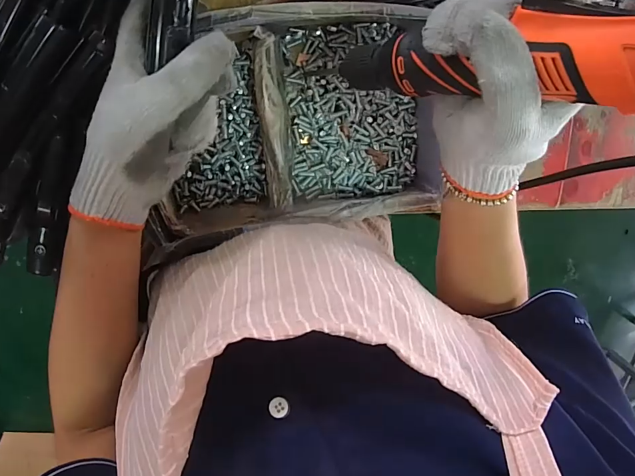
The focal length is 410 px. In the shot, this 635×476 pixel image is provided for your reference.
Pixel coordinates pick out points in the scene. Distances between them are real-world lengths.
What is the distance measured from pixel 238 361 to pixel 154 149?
0.13 metres

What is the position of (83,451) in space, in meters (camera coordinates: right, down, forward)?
(-0.179, 0.166, 0.246)

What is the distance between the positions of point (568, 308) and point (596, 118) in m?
0.31

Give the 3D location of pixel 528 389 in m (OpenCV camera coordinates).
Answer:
(0.118, 0.086, 0.198)

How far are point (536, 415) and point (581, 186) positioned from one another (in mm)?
425

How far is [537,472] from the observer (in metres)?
0.15

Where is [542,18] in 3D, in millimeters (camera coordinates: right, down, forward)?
(100, -96, 142)

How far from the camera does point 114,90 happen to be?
213mm

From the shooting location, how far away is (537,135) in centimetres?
18.4

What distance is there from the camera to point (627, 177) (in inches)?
20.03

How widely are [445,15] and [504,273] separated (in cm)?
20.4

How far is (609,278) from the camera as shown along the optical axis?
5.651 ft

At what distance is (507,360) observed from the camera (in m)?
0.22

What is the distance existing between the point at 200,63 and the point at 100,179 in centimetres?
9.1

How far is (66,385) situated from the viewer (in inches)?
9.75

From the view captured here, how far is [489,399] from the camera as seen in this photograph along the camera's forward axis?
0.19 metres

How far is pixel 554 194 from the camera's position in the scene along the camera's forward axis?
0.47m
